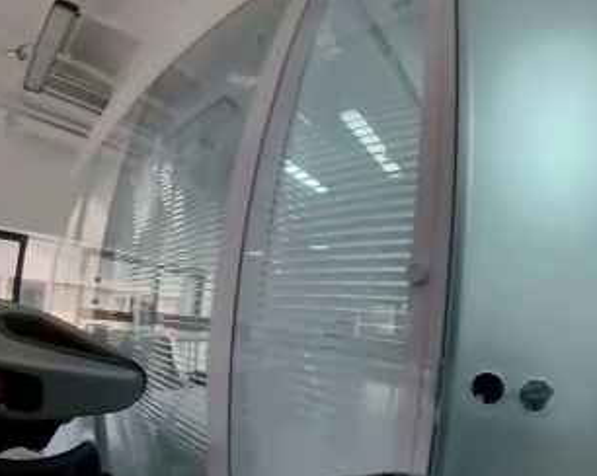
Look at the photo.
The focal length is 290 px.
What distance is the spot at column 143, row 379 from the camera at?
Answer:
6.4 inches
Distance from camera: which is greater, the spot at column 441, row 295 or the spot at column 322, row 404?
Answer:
the spot at column 322, row 404
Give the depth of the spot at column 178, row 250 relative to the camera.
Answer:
32.1 inches
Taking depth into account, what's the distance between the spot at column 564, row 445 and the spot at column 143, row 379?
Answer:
16.2 inches
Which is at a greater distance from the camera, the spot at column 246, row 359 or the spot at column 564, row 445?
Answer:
the spot at column 246, row 359
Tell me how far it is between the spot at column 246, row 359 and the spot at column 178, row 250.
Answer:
15.8 inches
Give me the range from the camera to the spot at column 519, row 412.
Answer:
9.2 inches
